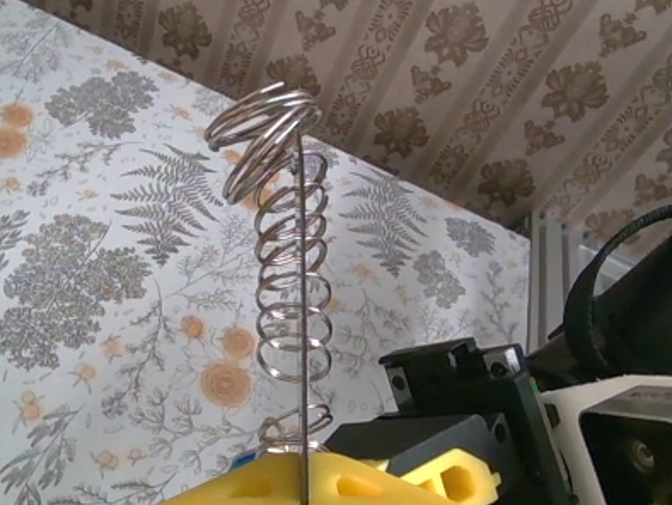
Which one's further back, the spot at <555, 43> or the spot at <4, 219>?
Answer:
the spot at <555, 43>
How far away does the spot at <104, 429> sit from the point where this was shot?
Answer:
roughly 0.454 m
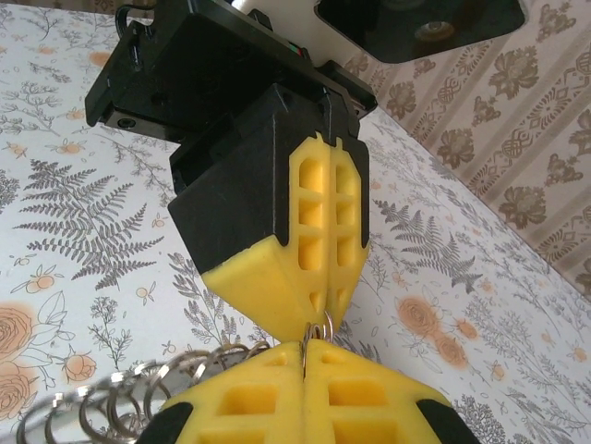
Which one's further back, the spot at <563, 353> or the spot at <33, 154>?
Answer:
the spot at <563, 353>
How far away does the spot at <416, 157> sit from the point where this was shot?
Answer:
roughly 0.582 m
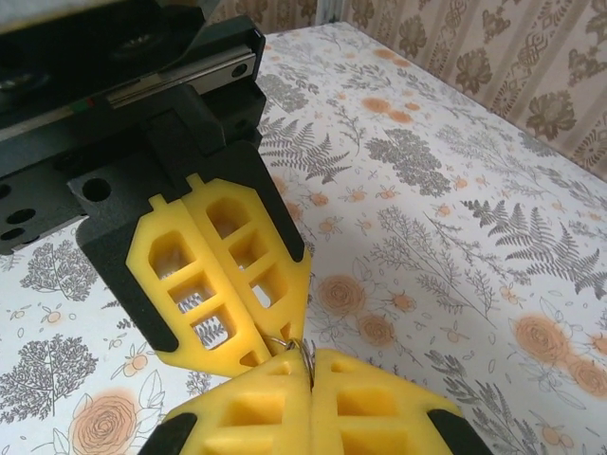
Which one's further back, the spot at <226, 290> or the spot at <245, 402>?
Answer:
the spot at <226, 290>
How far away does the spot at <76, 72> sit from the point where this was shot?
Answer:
roughly 0.072 m
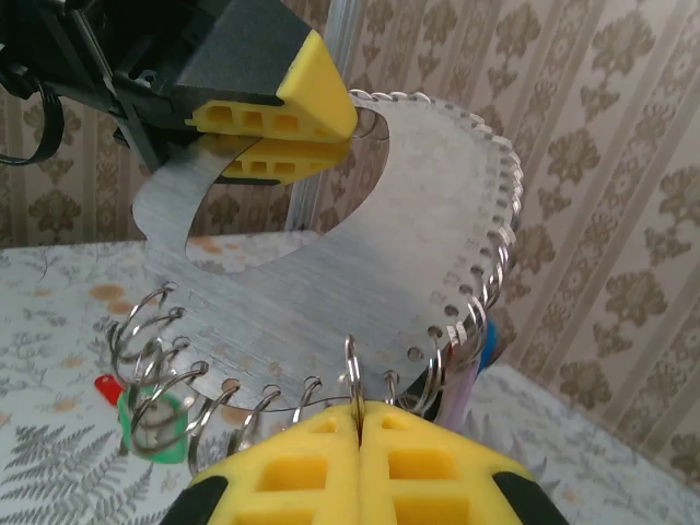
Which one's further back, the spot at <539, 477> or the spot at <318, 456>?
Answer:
the spot at <539, 477>
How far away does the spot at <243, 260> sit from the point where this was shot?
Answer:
roughly 0.710 m
